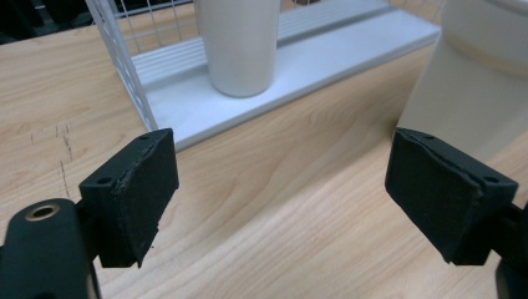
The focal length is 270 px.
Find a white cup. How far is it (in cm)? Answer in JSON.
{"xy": [237, 21], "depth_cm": 20.5}
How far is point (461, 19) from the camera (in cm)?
15.0
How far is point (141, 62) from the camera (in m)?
0.301
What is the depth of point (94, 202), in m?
0.066
